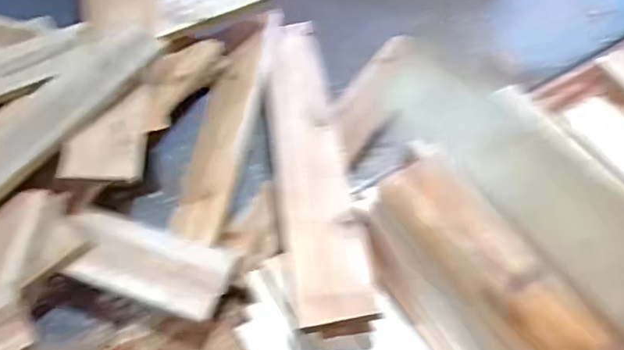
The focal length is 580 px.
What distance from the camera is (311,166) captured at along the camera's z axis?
2.217 feet

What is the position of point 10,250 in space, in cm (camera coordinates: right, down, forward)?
(-31.3, 7.8, 60.2)

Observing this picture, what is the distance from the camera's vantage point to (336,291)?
0.541m

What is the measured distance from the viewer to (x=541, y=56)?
1.113 m

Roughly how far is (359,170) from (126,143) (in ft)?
0.949

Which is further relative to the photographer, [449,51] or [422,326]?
[449,51]

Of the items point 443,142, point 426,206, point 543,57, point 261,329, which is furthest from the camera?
point 543,57

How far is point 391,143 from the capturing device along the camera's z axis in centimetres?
77.1

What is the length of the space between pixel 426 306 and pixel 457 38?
752mm

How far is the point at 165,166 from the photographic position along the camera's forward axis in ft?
2.420

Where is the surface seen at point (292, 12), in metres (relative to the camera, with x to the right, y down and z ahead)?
(-0.039, -0.326, 1.160)

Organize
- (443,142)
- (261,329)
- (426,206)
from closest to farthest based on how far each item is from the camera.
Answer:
(261,329) → (426,206) → (443,142)

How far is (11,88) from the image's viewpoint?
743mm

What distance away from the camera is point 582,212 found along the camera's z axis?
0.434m

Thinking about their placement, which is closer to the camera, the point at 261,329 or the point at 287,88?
the point at 261,329

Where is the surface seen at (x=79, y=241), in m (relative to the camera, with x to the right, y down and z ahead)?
(-0.251, 0.072, 0.625)

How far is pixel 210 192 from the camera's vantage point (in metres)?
0.699

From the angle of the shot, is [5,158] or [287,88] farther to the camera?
[287,88]

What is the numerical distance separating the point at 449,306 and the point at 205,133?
394mm

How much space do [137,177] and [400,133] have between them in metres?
0.345

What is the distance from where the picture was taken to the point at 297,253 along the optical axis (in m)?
0.572

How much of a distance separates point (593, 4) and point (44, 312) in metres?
1.016

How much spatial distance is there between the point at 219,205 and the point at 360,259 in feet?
0.673
